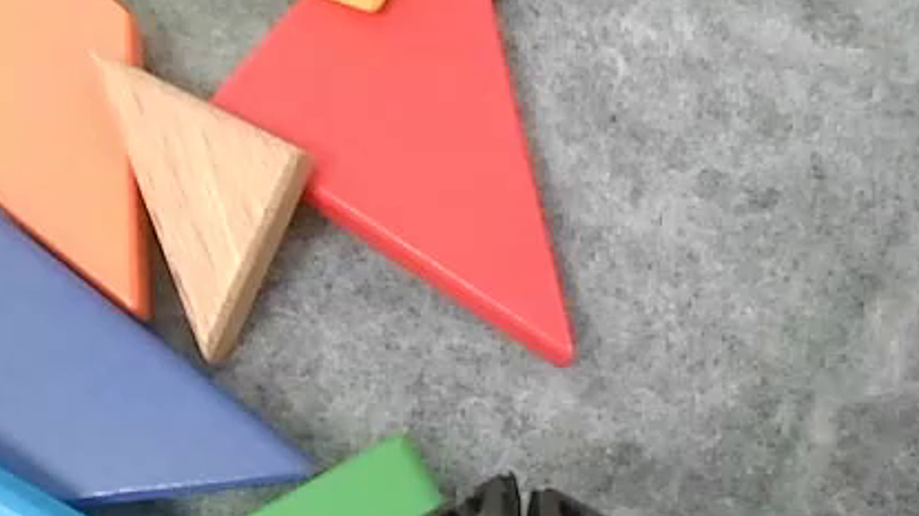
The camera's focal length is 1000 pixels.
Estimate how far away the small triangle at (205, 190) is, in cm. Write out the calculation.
Actual size ~ 2.4 cm
Endpoints: (149, 212), (304, 154)
Apparent size = sqrt((304 - 149)**2 + (212 - 154)**2) = 165 px
Depth = focal length * actual size / apparent size = 1000 * 2.4 / 165 = 14.5 cm
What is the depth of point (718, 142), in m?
0.167
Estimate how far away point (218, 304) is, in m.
0.145
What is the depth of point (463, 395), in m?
0.153
